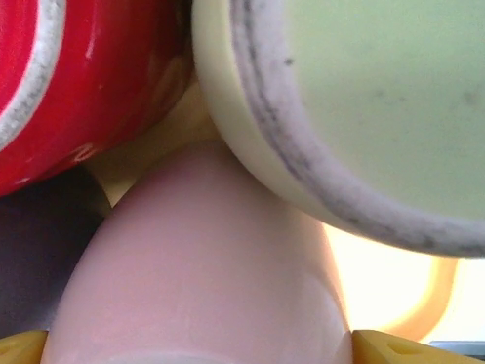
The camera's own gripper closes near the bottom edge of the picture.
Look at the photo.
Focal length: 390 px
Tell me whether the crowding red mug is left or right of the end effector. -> That's left.
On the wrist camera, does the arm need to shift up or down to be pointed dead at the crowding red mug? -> Move the hand up.
